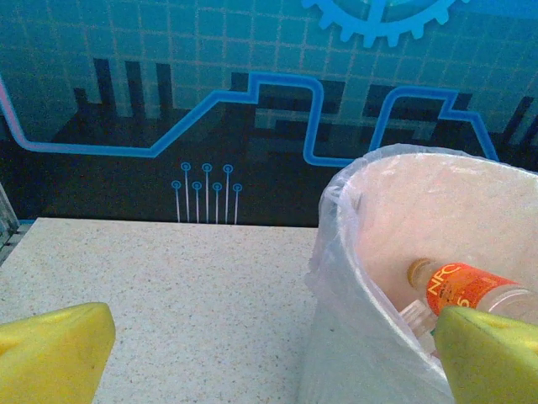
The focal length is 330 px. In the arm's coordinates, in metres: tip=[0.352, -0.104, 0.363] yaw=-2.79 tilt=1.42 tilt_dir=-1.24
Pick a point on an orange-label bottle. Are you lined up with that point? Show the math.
Orange-label bottle: at (458, 284)
Going straight down, the gripper lands: below the image
Offset right in the image ≈ 0.174 m
Offset up in the image ≈ 0.131 m
Image right, in the arm's axes = (cos(yaw), sin(yaw)) = (cos(-2.79), sin(-2.79)) = (-0.939, -0.344)
Image up, in the arm's axes = (-sin(yaw), cos(yaw)) = (0.344, -0.939)
Move = offset right × image right + offset up × image up = 0.174 × (-0.939, -0.344) + 0.131 × (0.344, -0.939) = (-0.118, -0.183) m
Target = tip + move = (0.352, -0.104) + (-0.118, -0.183) = (0.234, -0.287) m
Distance to move = √((-0.118)² + (-0.183)²) = 0.218 m
Lined up (within 0.02 m)? 0.218 ≥ 0.02, so no
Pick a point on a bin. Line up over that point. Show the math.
Bin: at (404, 204)
Going straight down, the gripper lands: below the image
Offset right in the image ≈ 0.149 m
Offset up in the image ≈ 0.219 m
Image right, in the arm's axes = (cos(yaw), sin(yaw)) = (cos(-2.79), sin(-2.79)) = (-0.939, -0.344)
Image up, in the arm's axes = (-sin(yaw), cos(yaw)) = (0.344, -0.939)
Move = offset right × image right + offset up × image up = 0.149 × (-0.939, -0.344) + 0.219 × (0.344, -0.939) = (-0.065, -0.257) m
Target = tip + move = (0.352, -0.104) + (-0.065, -0.257) = (0.287, -0.361) m
Distance to move = √((-0.065)² + (-0.257)²) = 0.265 m
Lined up before moving (within 0.02 m)? 0.265 ≥ 0.02, so no
